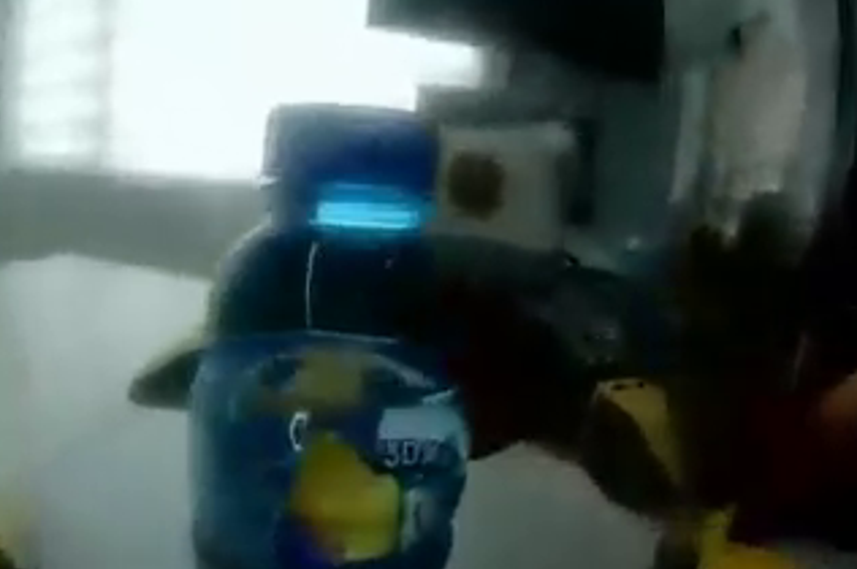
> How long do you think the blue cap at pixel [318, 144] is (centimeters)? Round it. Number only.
3
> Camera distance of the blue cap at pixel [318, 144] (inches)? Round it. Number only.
4
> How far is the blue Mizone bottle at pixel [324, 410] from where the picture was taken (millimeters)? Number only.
109
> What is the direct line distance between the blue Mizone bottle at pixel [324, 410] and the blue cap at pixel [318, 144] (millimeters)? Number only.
52
